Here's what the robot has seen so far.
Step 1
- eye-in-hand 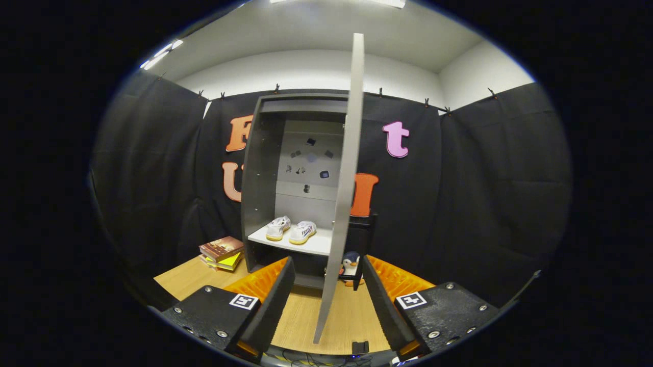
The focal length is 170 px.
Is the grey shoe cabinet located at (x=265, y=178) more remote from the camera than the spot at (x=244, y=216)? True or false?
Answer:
true
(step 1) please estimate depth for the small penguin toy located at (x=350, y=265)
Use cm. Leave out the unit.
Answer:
69.5
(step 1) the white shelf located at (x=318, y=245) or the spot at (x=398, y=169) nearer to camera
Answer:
white shelf located at (x=318, y=245)
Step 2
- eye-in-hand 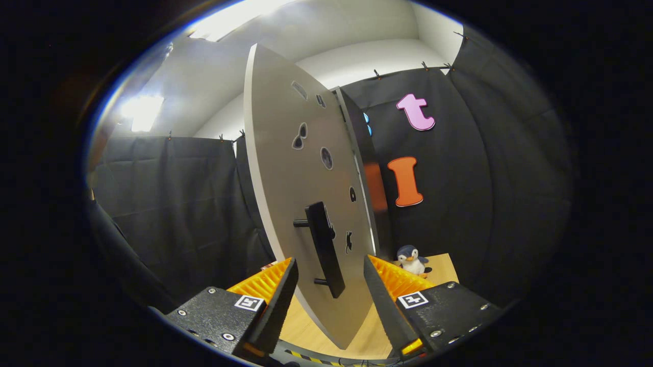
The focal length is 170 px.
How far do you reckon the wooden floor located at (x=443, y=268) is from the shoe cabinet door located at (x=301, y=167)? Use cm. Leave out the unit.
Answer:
85.2
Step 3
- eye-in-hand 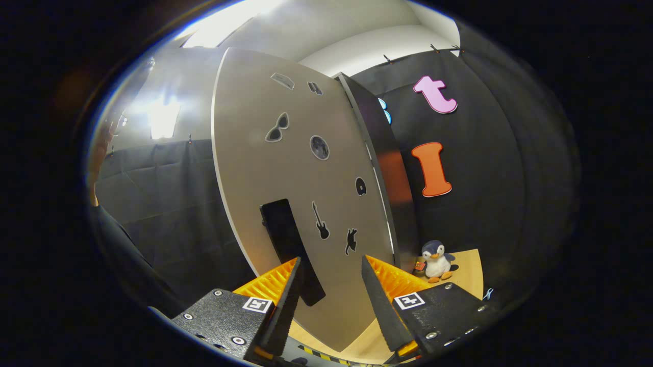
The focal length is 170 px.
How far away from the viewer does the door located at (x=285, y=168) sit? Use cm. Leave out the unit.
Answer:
20.2
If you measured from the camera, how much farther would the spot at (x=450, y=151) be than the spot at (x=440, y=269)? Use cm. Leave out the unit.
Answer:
17.3
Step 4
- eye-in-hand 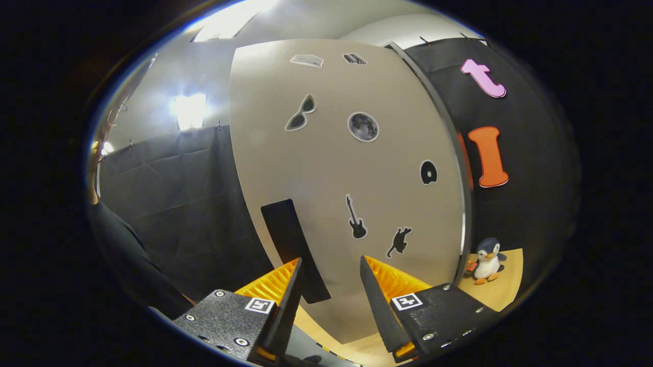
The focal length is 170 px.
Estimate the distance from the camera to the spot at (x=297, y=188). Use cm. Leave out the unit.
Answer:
15.5
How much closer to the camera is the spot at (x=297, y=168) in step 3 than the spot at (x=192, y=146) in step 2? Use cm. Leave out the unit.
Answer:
64.2
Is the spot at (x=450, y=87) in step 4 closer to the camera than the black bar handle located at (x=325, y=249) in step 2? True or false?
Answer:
false
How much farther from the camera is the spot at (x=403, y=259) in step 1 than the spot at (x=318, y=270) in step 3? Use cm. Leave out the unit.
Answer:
83.4
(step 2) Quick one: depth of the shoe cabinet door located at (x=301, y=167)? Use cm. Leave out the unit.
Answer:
21.5
